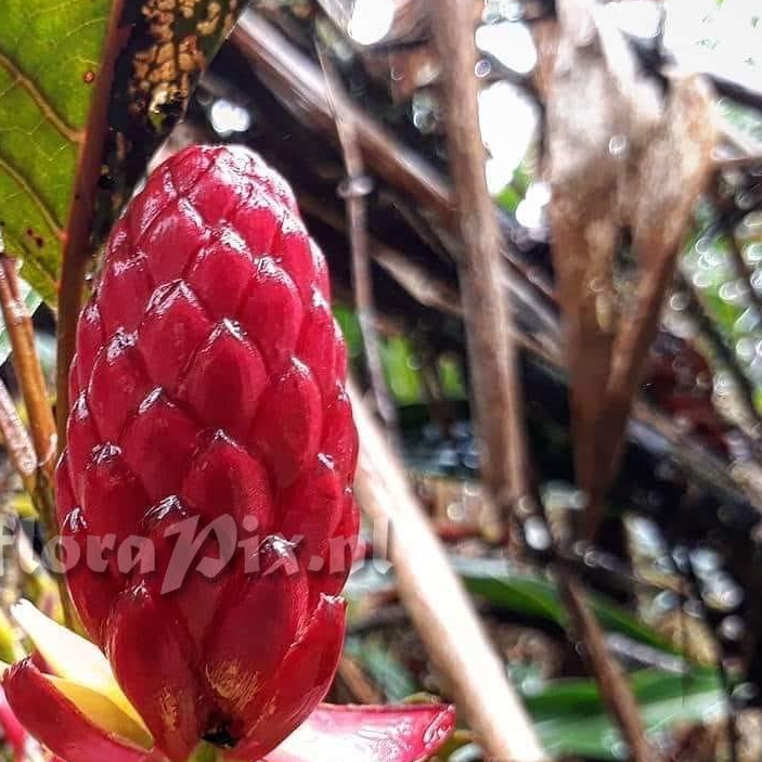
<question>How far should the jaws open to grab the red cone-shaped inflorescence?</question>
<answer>approx. 4.2 centimeters</answer>
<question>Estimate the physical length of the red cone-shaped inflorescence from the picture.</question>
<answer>approx. 8.6 centimeters</answer>
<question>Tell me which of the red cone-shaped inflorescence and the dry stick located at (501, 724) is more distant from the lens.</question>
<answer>the dry stick</answer>
